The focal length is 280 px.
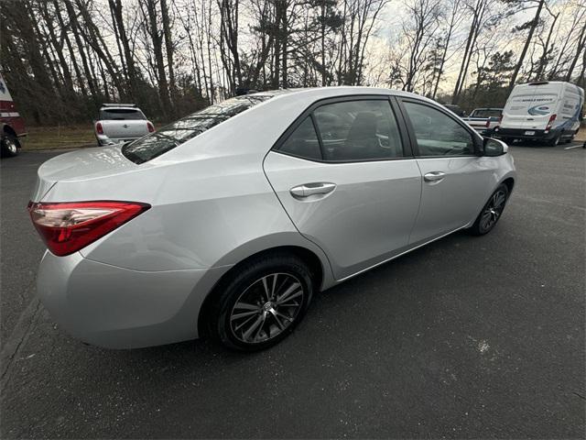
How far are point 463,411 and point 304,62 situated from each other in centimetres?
1727

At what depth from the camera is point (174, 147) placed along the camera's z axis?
5.12 feet

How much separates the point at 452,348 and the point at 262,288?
136 centimetres

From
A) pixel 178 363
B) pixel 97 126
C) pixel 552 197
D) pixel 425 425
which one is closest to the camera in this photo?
pixel 425 425

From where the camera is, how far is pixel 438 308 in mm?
2266

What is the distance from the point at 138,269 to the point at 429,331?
1.96 meters

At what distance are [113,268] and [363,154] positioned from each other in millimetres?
1665

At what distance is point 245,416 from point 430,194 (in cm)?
209

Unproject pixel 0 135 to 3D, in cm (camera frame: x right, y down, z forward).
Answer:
(-822, -238, 786)

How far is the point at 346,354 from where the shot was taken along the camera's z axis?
1.85 metres

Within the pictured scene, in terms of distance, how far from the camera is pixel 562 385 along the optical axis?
165 centimetres

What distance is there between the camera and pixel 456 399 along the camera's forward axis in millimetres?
1569

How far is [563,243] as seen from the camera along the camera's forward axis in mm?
3355

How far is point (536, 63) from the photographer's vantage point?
23766 mm

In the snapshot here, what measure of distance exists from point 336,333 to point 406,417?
0.65m

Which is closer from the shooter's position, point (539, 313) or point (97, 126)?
point (539, 313)

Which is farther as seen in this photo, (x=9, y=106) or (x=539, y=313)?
(x=9, y=106)

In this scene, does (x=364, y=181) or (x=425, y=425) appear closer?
(x=425, y=425)

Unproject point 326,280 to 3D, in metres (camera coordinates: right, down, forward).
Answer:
(0.24, 0.43, 2.00)

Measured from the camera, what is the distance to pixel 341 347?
190 centimetres

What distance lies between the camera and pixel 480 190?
9.61 feet

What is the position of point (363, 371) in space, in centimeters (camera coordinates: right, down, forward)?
(43, 94, 173)

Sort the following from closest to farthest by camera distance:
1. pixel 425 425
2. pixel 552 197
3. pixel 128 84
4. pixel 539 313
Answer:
pixel 425 425 < pixel 539 313 < pixel 552 197 < pixel 128 84
